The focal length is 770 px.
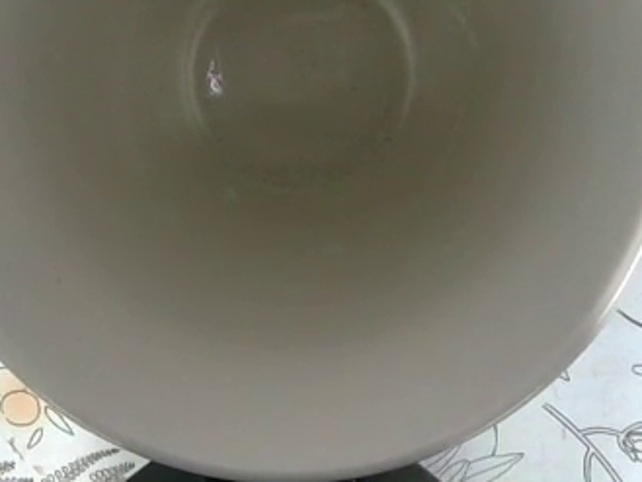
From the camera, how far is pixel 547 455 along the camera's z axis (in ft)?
0.698

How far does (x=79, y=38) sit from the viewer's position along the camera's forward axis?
0.108m

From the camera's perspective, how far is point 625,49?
0.092 m

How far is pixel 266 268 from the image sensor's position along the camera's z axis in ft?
0.381

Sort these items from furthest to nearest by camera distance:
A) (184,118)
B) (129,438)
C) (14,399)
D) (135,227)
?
1. (14,399)
2. (184,118)
3. (135,227)
4. (129,438)

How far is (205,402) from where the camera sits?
0.090 metres

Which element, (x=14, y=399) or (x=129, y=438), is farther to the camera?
(x=14, y=399)

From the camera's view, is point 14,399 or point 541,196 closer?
point 541,196

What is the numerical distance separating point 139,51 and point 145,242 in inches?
1.41

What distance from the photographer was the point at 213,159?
0.146 m

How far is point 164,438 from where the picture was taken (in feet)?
0.281

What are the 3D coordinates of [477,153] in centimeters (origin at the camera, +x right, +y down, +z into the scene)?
(2.3, -1.3, 11.6)

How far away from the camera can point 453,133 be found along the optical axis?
0.127 metres

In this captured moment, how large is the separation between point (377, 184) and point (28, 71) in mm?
64

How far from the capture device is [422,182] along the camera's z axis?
0.417ft

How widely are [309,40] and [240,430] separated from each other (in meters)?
0.090

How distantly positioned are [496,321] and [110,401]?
0.154ft

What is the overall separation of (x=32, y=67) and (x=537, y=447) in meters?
0.170

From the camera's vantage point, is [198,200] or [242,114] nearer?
[198,200]

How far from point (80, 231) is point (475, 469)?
0.492 ft

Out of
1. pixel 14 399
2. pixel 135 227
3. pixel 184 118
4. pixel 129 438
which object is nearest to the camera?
pixel 129 438

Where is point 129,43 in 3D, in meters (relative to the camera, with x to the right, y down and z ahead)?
(-0.030, -0.031, 0.122)

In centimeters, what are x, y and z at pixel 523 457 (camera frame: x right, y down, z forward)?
(5.7, 6.1, 21.2)
